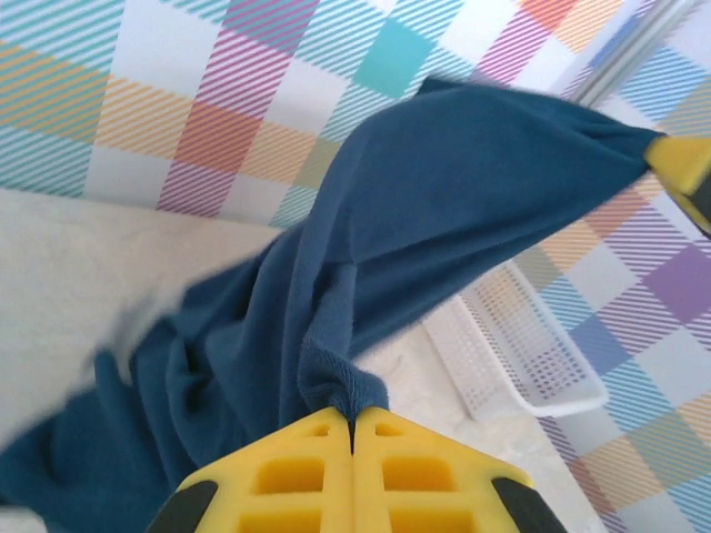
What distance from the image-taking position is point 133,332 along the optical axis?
1.464ft

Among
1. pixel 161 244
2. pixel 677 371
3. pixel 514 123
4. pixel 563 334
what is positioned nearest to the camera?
pixel 514 123

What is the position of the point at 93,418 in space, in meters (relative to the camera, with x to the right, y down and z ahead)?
(-0.209, 0.123, 0.354)

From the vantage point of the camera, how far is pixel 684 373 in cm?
63.4

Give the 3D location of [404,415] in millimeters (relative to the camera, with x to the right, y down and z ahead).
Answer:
(73, 193, 568)

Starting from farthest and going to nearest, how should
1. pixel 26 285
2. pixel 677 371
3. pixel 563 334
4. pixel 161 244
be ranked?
pixel 563 334 > pixel 677 371 > pixel 161 244 > pixel 26 285

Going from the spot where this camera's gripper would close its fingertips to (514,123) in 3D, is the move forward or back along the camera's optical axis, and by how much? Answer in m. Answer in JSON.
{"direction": "forward", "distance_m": 0.151}

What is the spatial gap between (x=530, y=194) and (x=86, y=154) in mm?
478

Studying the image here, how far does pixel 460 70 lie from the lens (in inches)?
24.23

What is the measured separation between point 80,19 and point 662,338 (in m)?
0.840

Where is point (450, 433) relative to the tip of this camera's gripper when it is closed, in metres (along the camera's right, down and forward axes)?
(0.137, 0.190, 0.498)

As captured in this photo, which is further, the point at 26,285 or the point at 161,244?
the point at 161,244

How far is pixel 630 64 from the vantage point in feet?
2.289

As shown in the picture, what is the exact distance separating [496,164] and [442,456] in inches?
8.04

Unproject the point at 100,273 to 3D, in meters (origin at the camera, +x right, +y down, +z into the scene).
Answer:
(-0.270, 0.006, 0.471)

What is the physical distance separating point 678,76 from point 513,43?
27.6 cm

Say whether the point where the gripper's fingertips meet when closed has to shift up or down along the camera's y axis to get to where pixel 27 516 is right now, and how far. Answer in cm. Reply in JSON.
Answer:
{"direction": "down", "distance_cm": 14.2}

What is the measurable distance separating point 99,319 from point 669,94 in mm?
849

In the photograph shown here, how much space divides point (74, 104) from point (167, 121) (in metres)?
0.091

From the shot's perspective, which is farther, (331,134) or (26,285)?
(331,134)

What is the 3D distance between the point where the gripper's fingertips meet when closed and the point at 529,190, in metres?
0.208

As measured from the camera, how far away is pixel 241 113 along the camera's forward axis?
1.745 feet

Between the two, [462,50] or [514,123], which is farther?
[462,50]

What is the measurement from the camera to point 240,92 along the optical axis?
0.511 meters

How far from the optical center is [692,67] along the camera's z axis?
2.136 ft

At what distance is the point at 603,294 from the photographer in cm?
72.6

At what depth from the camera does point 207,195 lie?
1.987 feet
